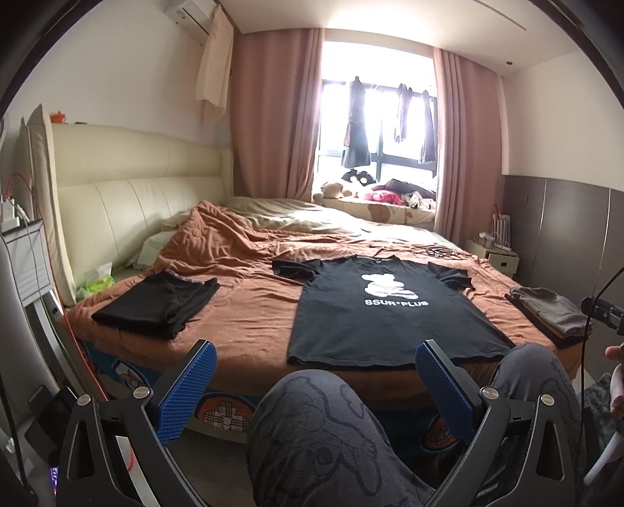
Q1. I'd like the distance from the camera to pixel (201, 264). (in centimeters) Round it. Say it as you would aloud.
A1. eighty-seven centimetres

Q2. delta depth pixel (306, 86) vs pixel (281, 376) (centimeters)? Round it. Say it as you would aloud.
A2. one hundred four centimetres

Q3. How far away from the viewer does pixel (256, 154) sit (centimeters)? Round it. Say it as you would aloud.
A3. one hundred sixty-nine centimetres

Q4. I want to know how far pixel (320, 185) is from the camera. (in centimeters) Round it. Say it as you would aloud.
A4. two hundred one centimetres

